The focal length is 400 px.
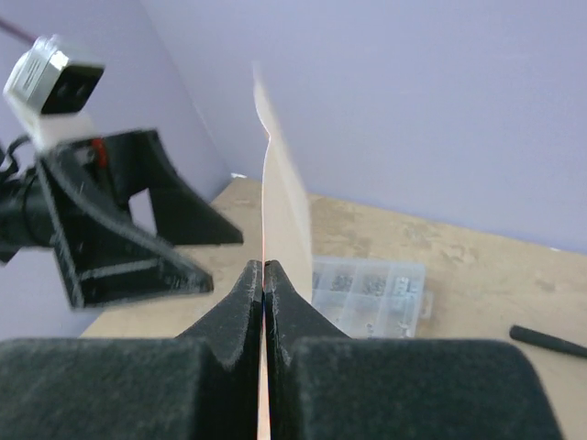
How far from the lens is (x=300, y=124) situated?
75.7 centimetres

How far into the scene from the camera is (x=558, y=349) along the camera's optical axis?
49.4cm

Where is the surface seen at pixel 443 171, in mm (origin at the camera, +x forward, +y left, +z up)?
(632, -231, 74)

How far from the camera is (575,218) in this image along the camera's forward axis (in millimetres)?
553

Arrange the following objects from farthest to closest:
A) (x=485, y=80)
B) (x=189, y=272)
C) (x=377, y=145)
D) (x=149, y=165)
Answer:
1. (x=377, y=145)
2. (x=485, y=80)
3. (x=149, y=165)
4. (x=189, y=272)

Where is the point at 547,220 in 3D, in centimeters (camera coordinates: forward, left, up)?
(58.0, -35.6, -0.1)

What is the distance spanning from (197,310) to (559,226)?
1.953ft

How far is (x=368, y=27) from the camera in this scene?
542mm

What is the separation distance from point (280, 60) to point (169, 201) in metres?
0.45

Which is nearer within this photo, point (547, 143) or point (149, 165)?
point (149, 165)

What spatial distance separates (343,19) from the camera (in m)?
0.56

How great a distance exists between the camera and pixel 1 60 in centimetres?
63.0

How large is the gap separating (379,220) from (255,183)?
350 mm

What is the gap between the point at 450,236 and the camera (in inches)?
26.54

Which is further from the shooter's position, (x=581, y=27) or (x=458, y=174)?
(x=458, y=174)

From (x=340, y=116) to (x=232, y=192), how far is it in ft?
1.31

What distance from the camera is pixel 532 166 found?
1.768 ft

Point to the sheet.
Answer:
(281,206)
